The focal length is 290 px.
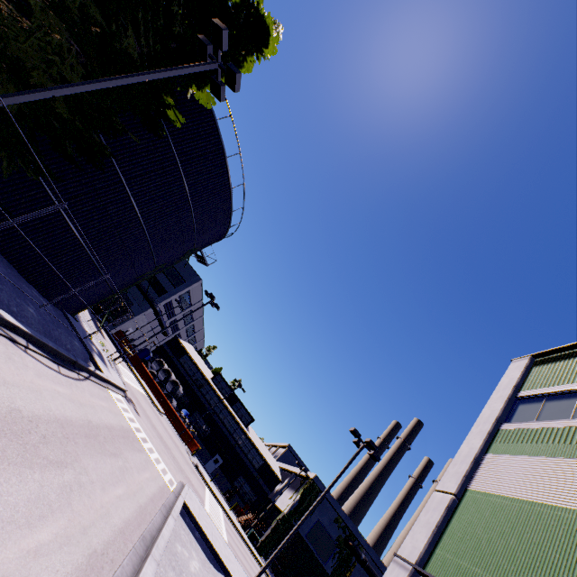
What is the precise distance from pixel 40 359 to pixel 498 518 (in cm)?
1460

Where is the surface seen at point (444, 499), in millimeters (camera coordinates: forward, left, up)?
(9578, -5193, -6989)

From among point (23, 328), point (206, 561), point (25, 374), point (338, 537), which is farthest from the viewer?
point (338, 537)

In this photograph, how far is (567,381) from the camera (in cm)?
1031

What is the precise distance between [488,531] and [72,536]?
993cm

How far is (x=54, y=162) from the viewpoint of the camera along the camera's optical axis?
12805 mm

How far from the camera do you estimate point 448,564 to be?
7.84 m

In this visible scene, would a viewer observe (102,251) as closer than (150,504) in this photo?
No

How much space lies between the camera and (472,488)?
9406 millimetres

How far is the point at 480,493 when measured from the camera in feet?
29.6

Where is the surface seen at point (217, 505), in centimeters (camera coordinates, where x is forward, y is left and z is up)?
(3012, 739, -2264)

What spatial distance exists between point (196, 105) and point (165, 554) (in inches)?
784

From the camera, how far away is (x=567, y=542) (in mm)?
6316

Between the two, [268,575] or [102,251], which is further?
[268,575]

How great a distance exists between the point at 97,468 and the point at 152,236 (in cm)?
1285

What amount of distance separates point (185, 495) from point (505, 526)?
48.5 feet

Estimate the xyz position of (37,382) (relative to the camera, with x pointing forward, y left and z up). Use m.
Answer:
(8.17, 7.11, -2.67)

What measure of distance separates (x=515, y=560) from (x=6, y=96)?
17.2 metres

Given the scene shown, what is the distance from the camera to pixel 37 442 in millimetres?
6238

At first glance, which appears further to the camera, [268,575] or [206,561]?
[268,575]

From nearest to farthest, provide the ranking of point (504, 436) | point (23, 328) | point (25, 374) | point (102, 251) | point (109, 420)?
point (25, 374)
point (23, 328)
point (504, 436)
point (109, 420)
point (102, 251)

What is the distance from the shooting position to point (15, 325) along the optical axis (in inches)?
336

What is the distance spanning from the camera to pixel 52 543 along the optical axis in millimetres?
4754
